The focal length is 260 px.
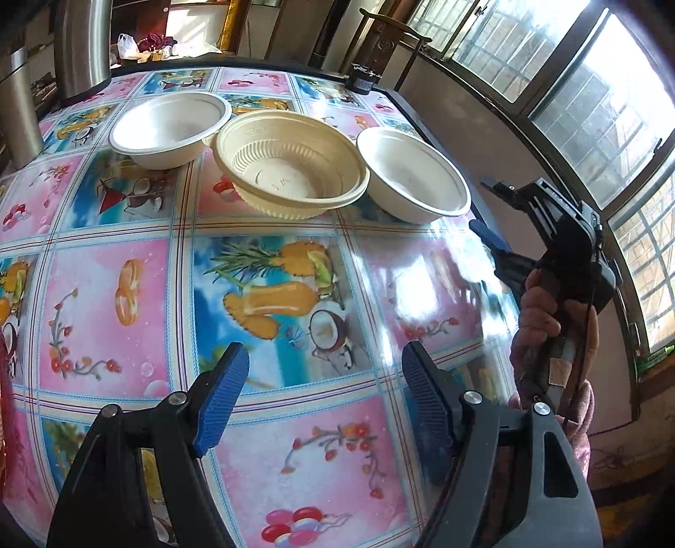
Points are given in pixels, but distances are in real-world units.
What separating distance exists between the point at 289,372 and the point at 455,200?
0.864 feet

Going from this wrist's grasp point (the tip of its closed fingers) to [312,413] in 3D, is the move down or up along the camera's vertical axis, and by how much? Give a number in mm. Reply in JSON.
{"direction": "down", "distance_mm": 60}

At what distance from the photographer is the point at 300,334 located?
187 millimetres

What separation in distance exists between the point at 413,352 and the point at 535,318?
0.15m

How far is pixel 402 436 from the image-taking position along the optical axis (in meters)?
0.17

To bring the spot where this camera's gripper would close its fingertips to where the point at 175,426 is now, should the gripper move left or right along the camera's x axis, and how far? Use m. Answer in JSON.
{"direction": "left", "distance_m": 0.043}

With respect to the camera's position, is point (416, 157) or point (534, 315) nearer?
point (534, 315)

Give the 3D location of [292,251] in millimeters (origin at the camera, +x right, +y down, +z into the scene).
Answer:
(-27, -21, 216)

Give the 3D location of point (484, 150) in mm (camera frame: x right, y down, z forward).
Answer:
(761, -597, 960)

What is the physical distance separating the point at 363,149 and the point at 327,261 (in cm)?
12.8

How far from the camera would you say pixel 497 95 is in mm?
825

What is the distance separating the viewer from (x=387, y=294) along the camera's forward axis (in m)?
0.23

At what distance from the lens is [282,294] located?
0.20m

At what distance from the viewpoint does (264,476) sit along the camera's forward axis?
0.13 meters

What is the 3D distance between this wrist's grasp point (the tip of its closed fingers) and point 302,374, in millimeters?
57

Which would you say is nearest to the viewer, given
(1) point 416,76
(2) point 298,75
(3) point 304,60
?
(2) point 298,75

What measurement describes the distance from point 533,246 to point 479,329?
95.2cm

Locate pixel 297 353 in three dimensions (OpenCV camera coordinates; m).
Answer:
(-0.019, 0.055, 0.179)

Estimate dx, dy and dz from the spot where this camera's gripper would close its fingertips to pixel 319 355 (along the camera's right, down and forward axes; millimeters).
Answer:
(-3, 23, 53)

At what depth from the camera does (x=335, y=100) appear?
40.7 centimetres

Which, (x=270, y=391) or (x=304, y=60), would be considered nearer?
(x=270, y=391)

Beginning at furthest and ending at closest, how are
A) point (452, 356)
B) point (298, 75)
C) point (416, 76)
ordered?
point (416, 76) → point (298, 75) → point (452, 356)

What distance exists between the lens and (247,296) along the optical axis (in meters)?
0.19

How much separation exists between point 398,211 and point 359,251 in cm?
6.5

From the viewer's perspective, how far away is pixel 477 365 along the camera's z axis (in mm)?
223

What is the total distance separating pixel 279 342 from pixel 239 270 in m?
0.06

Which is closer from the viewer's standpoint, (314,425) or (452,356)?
(314,425)
